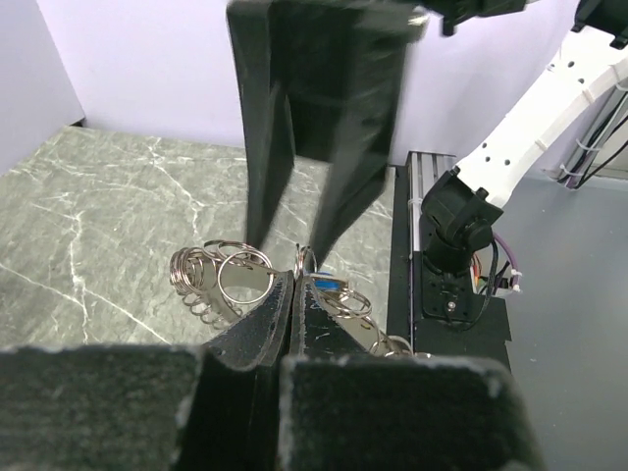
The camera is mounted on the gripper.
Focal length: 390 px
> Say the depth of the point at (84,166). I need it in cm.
Depth: 71.7 cm.
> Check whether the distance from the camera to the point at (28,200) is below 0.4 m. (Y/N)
N.
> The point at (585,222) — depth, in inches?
The camera is 25.3 in from the point at (585,222).
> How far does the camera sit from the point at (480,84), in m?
Looks like 0.662 m.
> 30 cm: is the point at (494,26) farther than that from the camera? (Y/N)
Y.
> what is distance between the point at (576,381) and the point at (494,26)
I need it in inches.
Roughly 20.5 in in a straight line.
